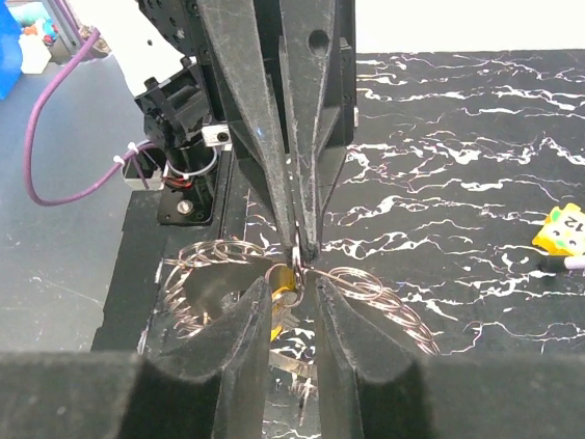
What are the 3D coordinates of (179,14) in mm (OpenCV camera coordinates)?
(-76, -138, 276)

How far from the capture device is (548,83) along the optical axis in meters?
0.627

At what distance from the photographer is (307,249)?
0.477 ft

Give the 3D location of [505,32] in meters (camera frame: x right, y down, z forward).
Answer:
(0.365, -0.320, 0.697)

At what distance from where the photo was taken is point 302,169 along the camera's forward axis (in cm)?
14.6

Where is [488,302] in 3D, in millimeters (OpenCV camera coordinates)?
(211, 89, 432)

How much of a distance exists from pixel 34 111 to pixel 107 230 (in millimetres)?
172

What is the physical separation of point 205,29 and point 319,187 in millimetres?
71

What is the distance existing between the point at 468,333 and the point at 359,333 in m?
0.375

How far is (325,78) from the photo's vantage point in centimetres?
15.0

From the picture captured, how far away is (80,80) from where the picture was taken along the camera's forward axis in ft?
2.255

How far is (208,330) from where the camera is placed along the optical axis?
0.305 ft

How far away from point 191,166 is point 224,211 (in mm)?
70

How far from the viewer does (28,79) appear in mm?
697

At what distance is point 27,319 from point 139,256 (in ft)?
0.446

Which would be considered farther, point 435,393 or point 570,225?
point 570,225

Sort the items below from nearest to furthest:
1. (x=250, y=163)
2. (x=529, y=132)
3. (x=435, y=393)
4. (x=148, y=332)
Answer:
(x=435, y=393), (x=250, y=163), (x=148, y=332), (x=529, y=132)

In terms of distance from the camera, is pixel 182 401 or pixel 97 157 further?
pixel 97 157

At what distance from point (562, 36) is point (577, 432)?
2.874ft

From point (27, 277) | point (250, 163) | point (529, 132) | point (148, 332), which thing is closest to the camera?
point (250, 163)

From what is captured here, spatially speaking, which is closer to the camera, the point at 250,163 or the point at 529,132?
the point at 250,163

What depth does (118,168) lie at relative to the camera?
570 millimetres

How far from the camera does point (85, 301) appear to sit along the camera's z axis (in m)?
0.456
